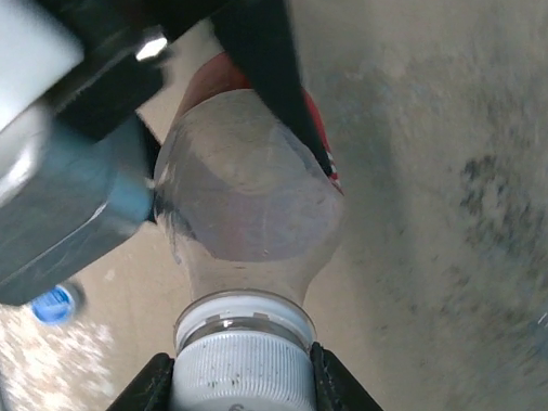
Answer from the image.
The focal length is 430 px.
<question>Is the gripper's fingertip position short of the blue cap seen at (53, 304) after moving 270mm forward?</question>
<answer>no</answer>
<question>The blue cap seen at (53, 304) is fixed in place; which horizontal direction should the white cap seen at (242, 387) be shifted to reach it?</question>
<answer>left</answer>
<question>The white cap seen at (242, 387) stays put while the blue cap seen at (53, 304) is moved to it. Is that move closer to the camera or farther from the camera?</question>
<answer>closer</answer>
